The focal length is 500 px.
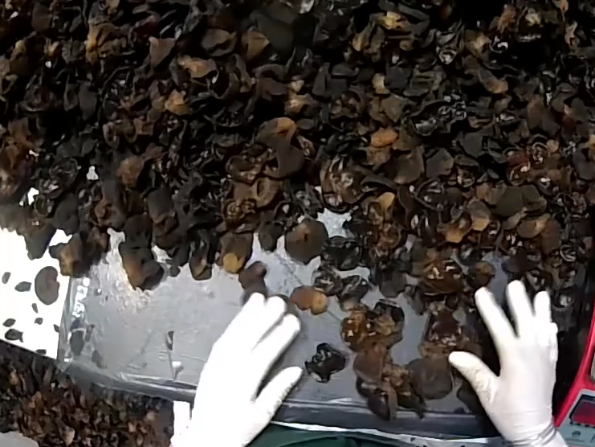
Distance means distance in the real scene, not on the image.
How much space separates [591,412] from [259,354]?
34.7 cm

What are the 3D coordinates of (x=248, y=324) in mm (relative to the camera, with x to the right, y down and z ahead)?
(-48, 94, 465)

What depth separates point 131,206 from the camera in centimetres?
48.7

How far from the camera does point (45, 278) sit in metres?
0.490

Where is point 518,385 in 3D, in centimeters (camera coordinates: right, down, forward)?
(20.3, 14.8, 40.7)

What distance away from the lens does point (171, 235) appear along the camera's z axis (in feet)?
1.600

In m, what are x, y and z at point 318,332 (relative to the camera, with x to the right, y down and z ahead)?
(0.020, 0.109, 0.491)

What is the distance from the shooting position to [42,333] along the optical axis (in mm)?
493

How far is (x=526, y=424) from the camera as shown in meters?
0.392

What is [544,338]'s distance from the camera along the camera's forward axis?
1.436ft

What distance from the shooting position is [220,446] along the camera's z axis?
16.32 inches

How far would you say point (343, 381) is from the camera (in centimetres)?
48.4

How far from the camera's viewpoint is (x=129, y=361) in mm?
487
